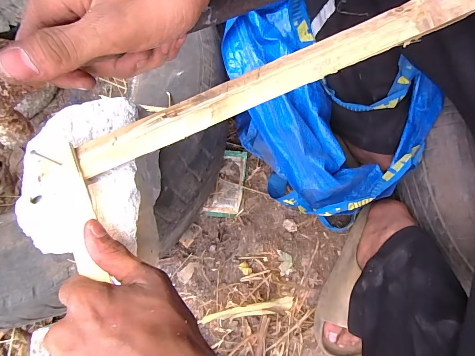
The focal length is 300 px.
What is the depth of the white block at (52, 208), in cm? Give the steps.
Edge pixels: (71, 105), (71, 253)
True span ≈ 13.7 cm
Span in the image = 253 - 105 = 148 px
Distance from the camera = focal length × true span / span in the image = 300 × 13.7 / 148 = 27.8 cm
